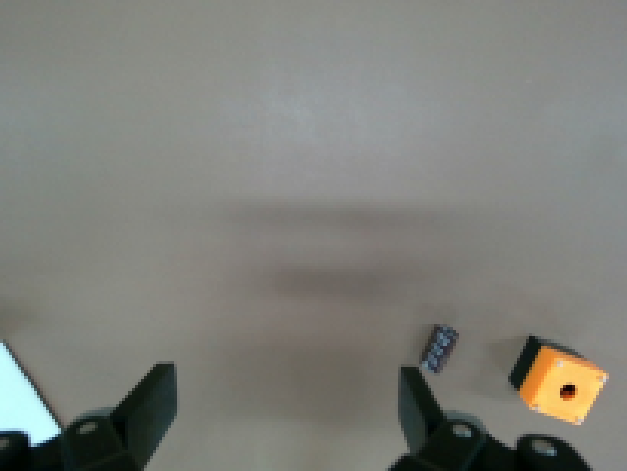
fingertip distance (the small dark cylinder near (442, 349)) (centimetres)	40.1
